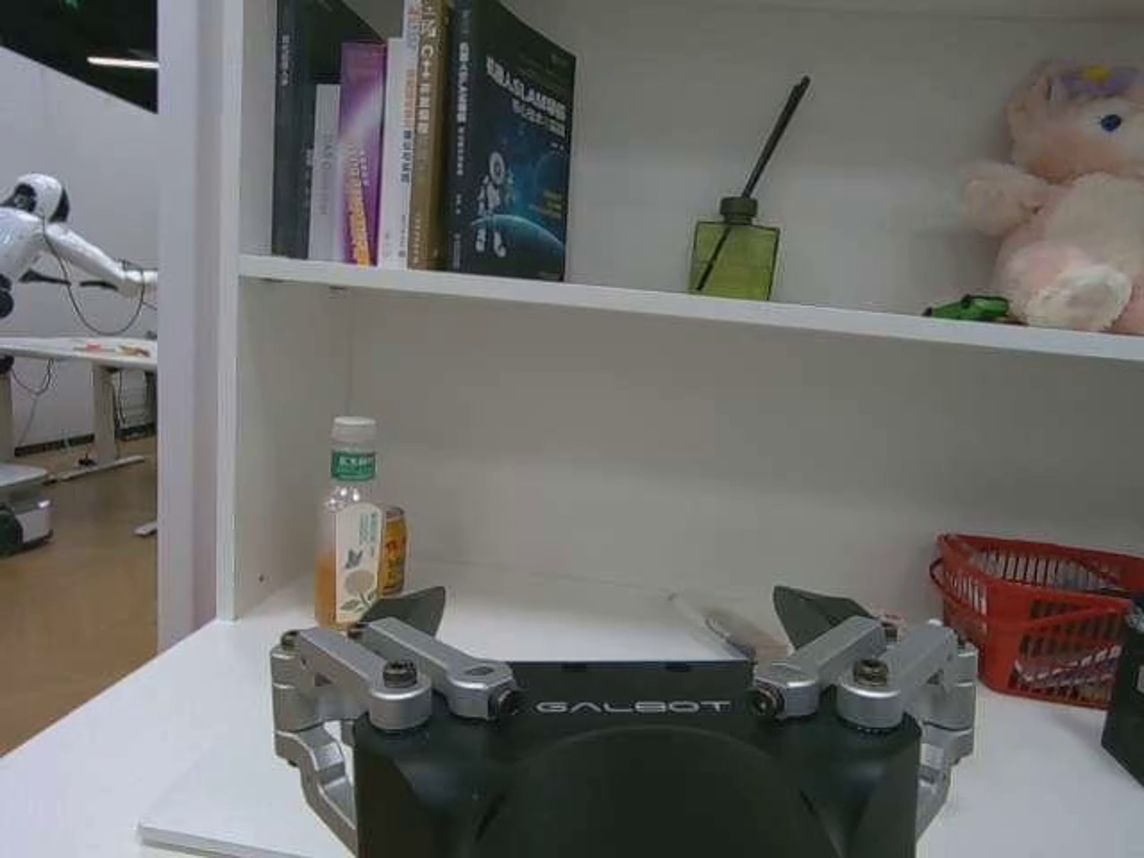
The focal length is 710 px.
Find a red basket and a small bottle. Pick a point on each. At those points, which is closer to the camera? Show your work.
Red basket: pixel (1043, 608), depth ≈ 62.0 cm
Small bottle: pixel (744, 263), depth ≈ 73.3 cm
Compare the depths: 62.0 < 73.3
Closer: red basket
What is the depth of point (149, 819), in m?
0.388
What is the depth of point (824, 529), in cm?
80.3
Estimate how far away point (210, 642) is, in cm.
60.7
